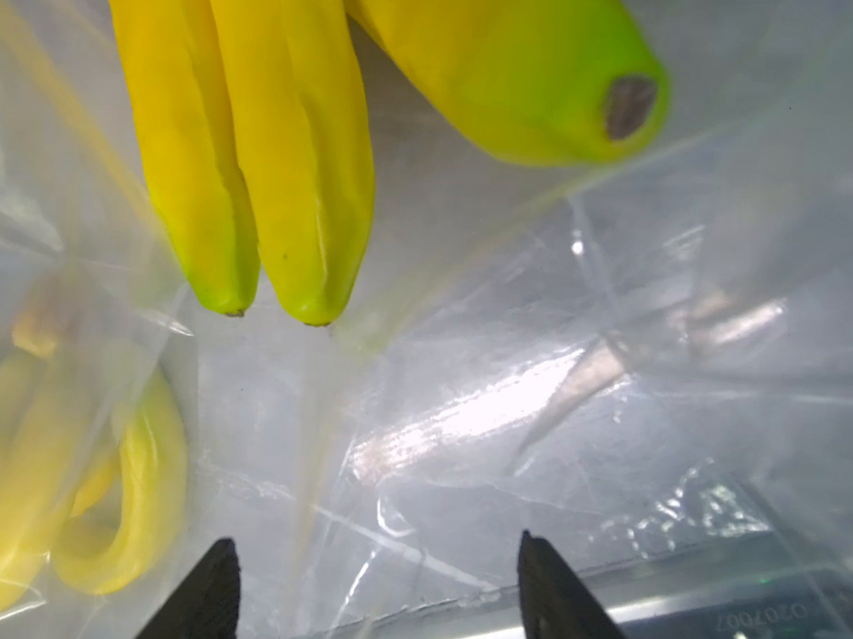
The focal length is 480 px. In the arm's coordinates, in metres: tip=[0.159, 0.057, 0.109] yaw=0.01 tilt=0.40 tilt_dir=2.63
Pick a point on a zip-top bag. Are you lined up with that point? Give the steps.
Zip-top bag: at (525, 358)
Where the gripper would land: (472, 364)
Error right in the picture ≈ 0.019 m
Error up in the picture ≈ 0.005 m
Picture right, in the arm's axes = (cos(yaw), sin(yaw)) = (cos(0.01), sin(0.01)) = (1.000, 0.010)
Picture up, in the arm's axes = (-sin(yaw), cos(yaw)) = (-0.010, 1.000)
Move = error right · picture right + error up · picture up = 0.019 · (1.000, 0.010) + 0.005 · (-0.010, 1.000) = (0.019, 0.005) m
Target = tip + move = (0.159, 0.057) + (0.019, 0.005) = (0.178, 0.062) m
Distance to move = √(0.019² + 0.005²) = 0.01965 m
Lined up (within 0.02 m)? 0.01965 < 0.02, so yes
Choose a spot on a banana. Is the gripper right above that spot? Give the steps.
Banana: at (276, 99)
Where the gripper would land: (472, 364)
Error right in the picture ≈ -0.036 m
Error up in the picture ≈ 0.085 m
Picture right, in the arm's axes = (cos(yaw), sin(yaw)) = (cos(0.01), sin(0.01)) = (1.000, 0.010)
Picture up, in the arm's axes = (-sin(yaw), cos(yaw)) = (-0.010, 1.000)
Move = error right · picture right + error up · picture up = -0.036 · (1.000, 0.010) + 0.085 · (-0.010, 1.000) = (-0.037, 0.085) m
Target = tip + move = (0.159, 0.057) + (-0.037, 0.085) = (0.122, 0.142) m
Distance to move = √((-0.037)² + 0.085²) = 0.093 m
Lined up (within 0.02 m)? 0.093 ≥ 0.02, so no
